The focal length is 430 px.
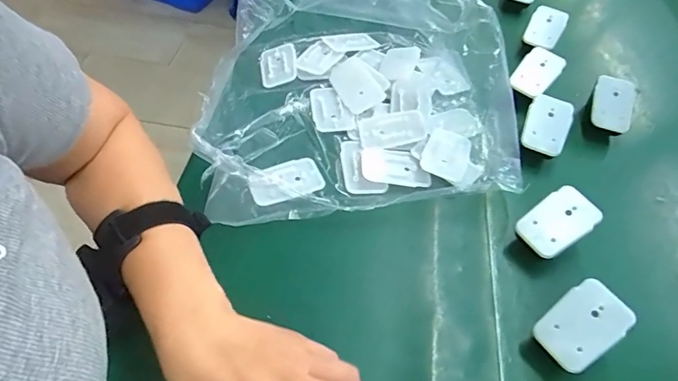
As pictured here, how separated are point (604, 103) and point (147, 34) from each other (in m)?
1.694

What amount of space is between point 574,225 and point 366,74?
0.266m

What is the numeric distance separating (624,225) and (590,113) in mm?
132

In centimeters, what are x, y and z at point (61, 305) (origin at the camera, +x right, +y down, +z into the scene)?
(-13.1, 5.4, 20.4)

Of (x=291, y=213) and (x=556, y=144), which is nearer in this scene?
(x=291, y=213)

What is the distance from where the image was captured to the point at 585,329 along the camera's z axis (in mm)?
319

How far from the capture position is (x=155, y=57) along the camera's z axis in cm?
162.0

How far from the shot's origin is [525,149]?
44.7cm

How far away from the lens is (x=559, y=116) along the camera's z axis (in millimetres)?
447

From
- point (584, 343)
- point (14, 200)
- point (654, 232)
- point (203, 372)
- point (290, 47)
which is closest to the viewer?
point (14, 200)

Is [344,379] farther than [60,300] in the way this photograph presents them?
Yes

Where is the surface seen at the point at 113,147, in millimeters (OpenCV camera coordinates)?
(-167, -32, 319)

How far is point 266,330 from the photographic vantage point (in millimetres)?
292

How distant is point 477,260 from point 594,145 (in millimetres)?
217

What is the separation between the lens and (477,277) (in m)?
0.366

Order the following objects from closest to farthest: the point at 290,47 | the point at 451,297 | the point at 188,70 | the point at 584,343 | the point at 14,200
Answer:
the point at 14,200 < the point at 584,343 < the point at 451,297 < the point at 290,47 < the point at 188,70

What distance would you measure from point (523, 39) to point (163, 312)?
522 millimetres

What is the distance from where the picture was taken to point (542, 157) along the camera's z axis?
444mm

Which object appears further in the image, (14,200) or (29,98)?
(29,98)

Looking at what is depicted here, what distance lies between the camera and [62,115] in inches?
10.29

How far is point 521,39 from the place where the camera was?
55.7 centimetres

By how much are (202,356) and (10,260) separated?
0.402 feet

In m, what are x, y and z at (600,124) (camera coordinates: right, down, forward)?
(0.283, -0.071, 0.467)
